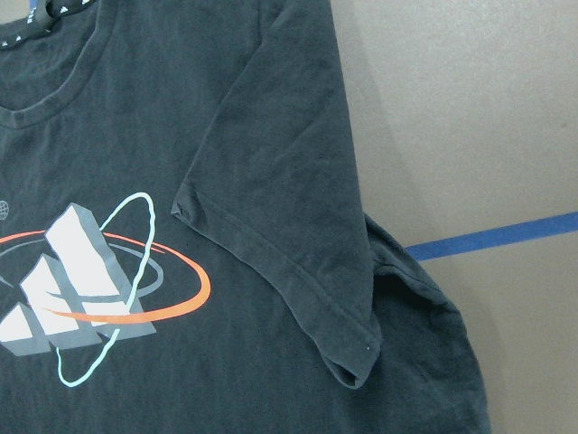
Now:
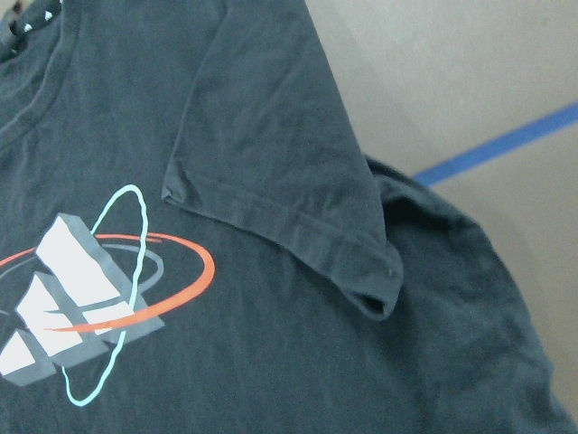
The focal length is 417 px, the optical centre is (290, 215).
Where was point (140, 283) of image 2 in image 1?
[139, 288]
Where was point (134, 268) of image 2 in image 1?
[135, 272]
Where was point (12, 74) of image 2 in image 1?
[42, 53]
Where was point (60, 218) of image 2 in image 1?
[72, 208]
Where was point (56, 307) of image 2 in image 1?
[58, 291]
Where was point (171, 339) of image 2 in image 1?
[159, 346]
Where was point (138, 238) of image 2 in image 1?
[143, 245]
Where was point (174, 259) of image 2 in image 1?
[174, 272]
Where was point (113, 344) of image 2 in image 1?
[106, 337]
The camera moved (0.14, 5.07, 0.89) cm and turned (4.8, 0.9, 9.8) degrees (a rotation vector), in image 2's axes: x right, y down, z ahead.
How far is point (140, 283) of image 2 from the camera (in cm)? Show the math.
Match in image 1: (139, 288)
Lens distortion: small
Without the rotation = (139, 288) rotated by (-4.8, -0.9, -9.8) degrees = (146, 351)
Parallax in y = 351 − 283 = 68 px
Pixels from centre = 351 − 215 = 136 px
Depth = (focal length × move down − pixels from centre × move ahead) ÷ parallax = (417 × 5.07 − 136 × 0.89) ÷ 68 = (2114.19 − 121.04) ÷ 68 = 1993.15 ÷ 68 = 29.3 cm
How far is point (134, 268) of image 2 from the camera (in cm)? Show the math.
Match in image 1: (135, 272)
Lens distortion: small
Without the rotation = (135, 272) rotated by (-4.8, -0.9, -9.8) degrees = (140, 335)
Parallax in y = 335 − 268 = 67 px
Pixels from centre = 335 − 215 = 120 px
Depth = (focal length × move down − pixels from centre × move ahead) ÷ parallax = (417 × 5.07 − 120 × 0.89) ÷ 67 = (2114.19 − 106.8) ÷ 67 = 2007.39 ÷ 67 = 30.0 cm
